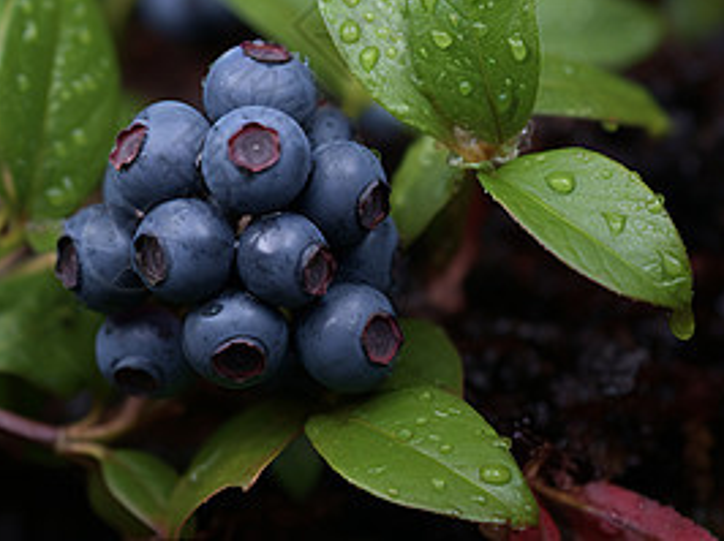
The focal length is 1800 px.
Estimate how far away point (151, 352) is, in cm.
19.0
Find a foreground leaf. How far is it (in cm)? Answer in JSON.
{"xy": [425, 455], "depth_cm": 17.7}
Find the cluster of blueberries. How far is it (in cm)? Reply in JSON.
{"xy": [240, 240], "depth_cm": 18.3}
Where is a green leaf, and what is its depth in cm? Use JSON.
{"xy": [55, 88], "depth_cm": 20.7}
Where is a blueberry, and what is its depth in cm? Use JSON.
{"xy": [259, 82], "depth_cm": 18.6}
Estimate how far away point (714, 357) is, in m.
0.23
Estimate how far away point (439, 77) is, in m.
0.19
